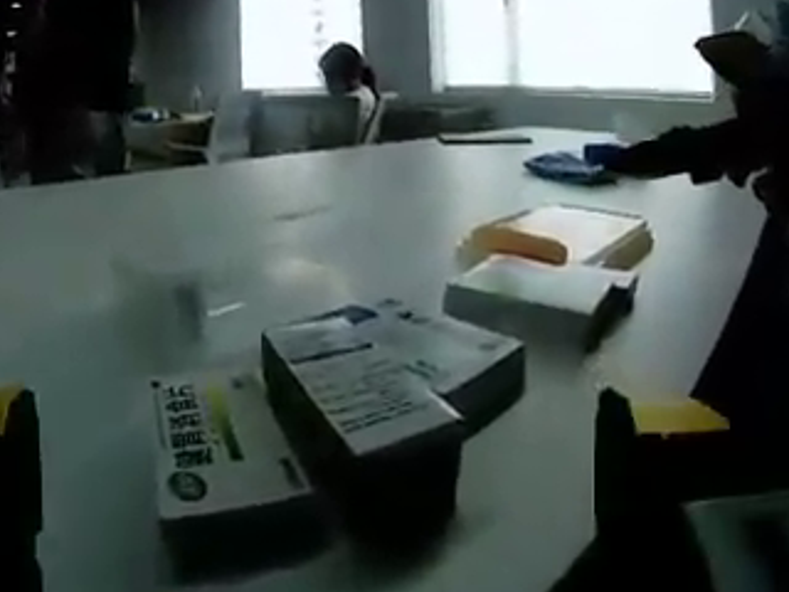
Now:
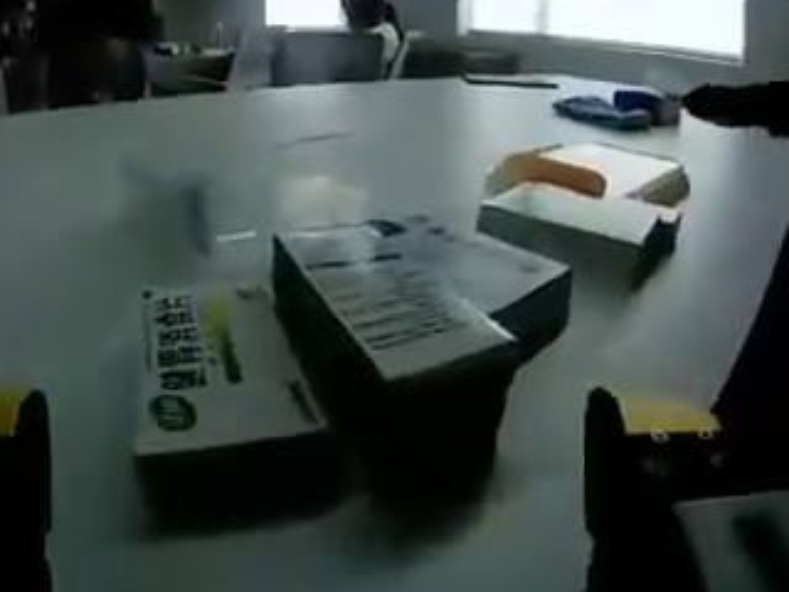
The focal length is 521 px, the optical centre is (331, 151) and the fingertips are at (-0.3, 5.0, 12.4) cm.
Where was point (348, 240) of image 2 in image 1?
[325, 332]
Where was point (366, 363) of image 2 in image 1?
[340, 443]
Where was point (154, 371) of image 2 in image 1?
[168, 451]
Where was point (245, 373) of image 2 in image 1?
[244, 452]
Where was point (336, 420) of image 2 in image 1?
[319, 486]
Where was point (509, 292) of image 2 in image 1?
[466, 371]
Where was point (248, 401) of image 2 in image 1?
[248, 475]
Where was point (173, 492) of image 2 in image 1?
[191, 545]
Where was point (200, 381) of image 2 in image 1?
[208, 459]
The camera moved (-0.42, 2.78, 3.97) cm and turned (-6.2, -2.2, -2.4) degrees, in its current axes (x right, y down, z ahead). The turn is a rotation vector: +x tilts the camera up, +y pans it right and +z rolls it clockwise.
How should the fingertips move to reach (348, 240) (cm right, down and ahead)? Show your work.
In image 1: (325, 332)
Lens distortion: too large to triangulate
Estimated depth ≈ 24.4 cm
Right of the camera = (x − centre x) × depth / focal length = (348 − 331) × 24.4 / 521 = 0.8 cm
Down from the camera = (y − centre y) × depth / focal length = (240 − 151) × 24.4 / 521 = 4.2 cm
From the fingertips = (right, down, depth) − fingertips = (0.8, 4.2, 24.4) − (-0.3, 5.0, 12.4) = (1.1, -0.8, 12.0) cm
Between the fingers? no
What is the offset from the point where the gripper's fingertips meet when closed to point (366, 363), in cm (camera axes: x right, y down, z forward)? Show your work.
In image 1: (340, 443)
Lens distortion: too large to triangulate
Estimated depth ≈ 15.0 cm
Right of the camera ≈ 1.1 cm
Down from the camera ≈ 6.5 cm
From the fingertips = (right, down, depth) − fingertips = (1.1, 6.5, 15.0) − (-0.3, 5.0, 12.4) = (1.4, 1.5, 2.6) cm
Between the fingers? no
